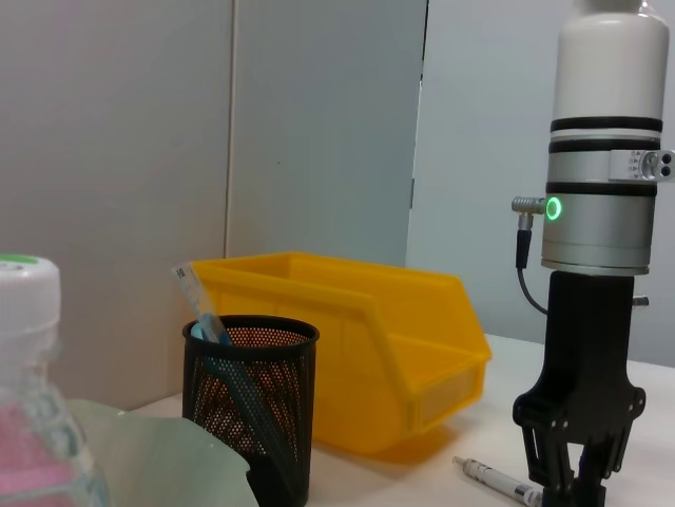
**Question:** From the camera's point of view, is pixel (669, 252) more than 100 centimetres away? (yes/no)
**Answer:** No

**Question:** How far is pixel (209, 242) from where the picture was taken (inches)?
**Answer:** Roughly 23.2 inches

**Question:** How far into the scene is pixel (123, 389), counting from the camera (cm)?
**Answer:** Roughly 52.5 centimetres

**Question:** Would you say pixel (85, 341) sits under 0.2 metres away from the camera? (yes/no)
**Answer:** No

